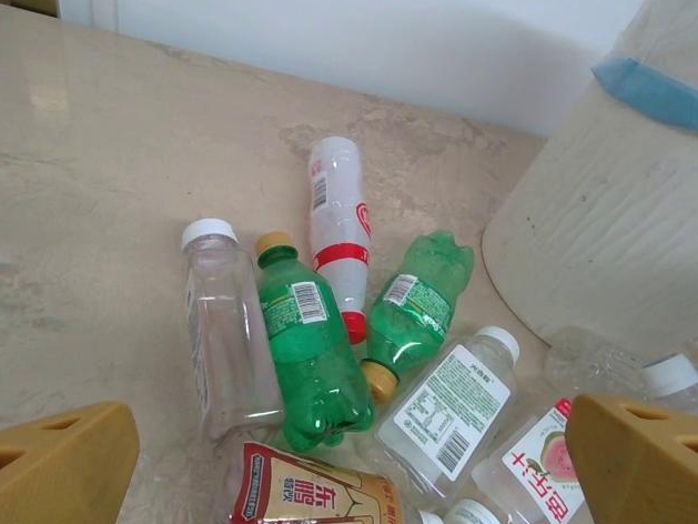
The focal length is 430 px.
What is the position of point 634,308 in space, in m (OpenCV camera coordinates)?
(0.242, 0.039, 0.367)

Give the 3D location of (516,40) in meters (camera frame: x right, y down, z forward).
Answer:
(0.246, -0.324, 0.629)

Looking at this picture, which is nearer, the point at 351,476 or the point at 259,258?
the point at 351,476

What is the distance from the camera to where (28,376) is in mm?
256

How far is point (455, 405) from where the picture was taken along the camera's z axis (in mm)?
303

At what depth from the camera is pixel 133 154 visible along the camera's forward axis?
39.8 centimetres

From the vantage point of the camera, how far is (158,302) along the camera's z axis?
31.6 centimetres

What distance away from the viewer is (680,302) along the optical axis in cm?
34.8

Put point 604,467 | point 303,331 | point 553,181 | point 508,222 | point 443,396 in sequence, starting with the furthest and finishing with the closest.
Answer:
1. point 508,222
2. point 553,181
3. point 443,396
4. point 303,331
5. point 604,467

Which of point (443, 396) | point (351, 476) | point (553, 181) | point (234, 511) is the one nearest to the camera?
point (234, 511)

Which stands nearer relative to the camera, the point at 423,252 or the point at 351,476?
the point at 351,476

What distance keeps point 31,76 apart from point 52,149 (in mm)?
111

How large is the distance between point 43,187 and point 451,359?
1.150 feet

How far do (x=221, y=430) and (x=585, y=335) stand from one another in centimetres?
33.7

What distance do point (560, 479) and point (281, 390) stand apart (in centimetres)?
19.6

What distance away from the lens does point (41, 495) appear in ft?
0.223

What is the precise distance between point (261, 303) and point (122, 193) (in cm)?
17.5

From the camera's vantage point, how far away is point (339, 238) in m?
0.363

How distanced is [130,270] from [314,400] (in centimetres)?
17.7

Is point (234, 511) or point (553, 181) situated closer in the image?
point (234, 511)

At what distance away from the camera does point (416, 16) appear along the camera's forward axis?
0.582 metres

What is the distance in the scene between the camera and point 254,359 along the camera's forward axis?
0.247 metres

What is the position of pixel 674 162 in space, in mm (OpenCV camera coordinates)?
(223, -68, 296)
